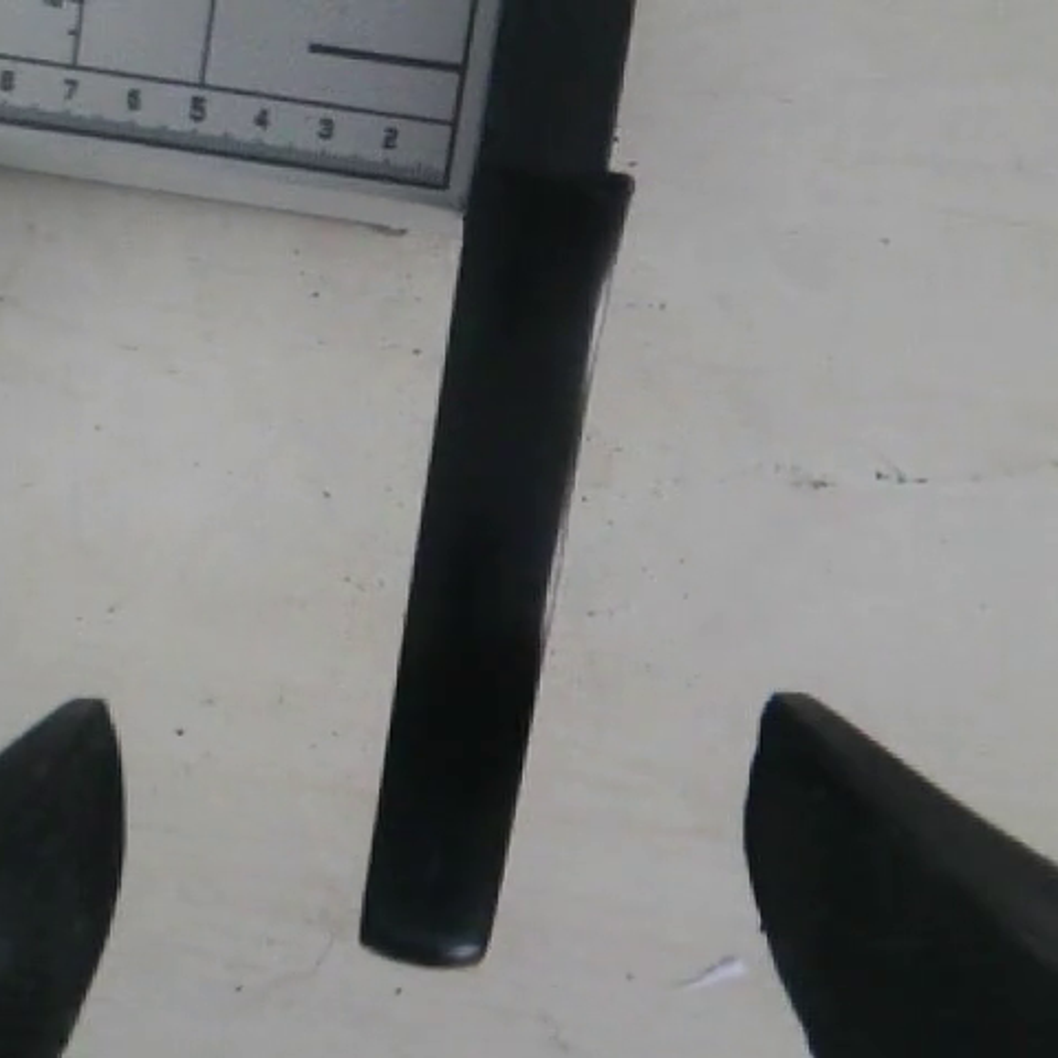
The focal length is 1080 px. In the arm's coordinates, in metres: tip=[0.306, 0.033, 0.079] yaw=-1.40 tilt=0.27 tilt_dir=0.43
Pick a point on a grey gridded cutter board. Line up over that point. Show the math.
Grey gridded cutter board: pixel (300, 104)
Going straight down, the gripper lands at: (442, 728)
Error right in the image ≈ -0.027 m
Error up in the image ≈ 0.086 m
Image right, in the arm's axes = (cos(yaw), sin(yaw)) = (cos(-1.40), sin(-1.40)) = (0.170, -0.985)
Image up, in the arm's axes = (-sin(yaw), cos(yaw)) = (0.985, 0.170)
Move = error right × image right + error up × image up = -0.027 × (0.170, -0.985) + 0.086 × (0.985, 0.170) = (0.080, 0.041) m
New position = tip + move = (0.306, 0.033) + (0.080, 0.041) = (0.386, 0.074) m
Distance to move = √(0.080² + 0.041²) = 0.090 m
Lined up already (within 0.02 m)? 0.090 ≥ 0.02, so no
